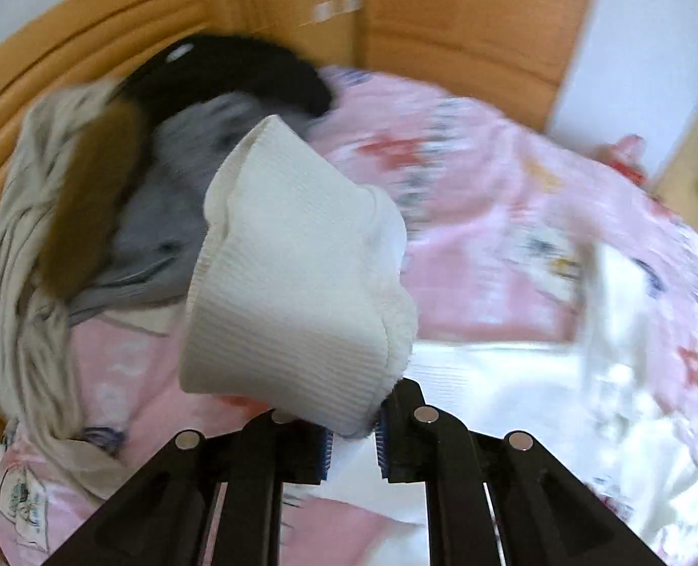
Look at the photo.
Give me the range from the camera to the point at (553, 58). Use inches.
=> 33.4
distance from camera to the point at (452, 455)? Use inches.
=> 2.4
Could you check which is nearer to the camera, the point at (114, 445) or the point at (417, 428)?
=> point at (417, 428)
The point at (114, 445) and the point at (553, 58): distance? Use inches.
=> 70.3
How much distance separates the camera from the point at (201, 157)? Use inches.
=> 15.2
What distance separates the point at (100, 313) from the camera? Use inches.
=> 13.7
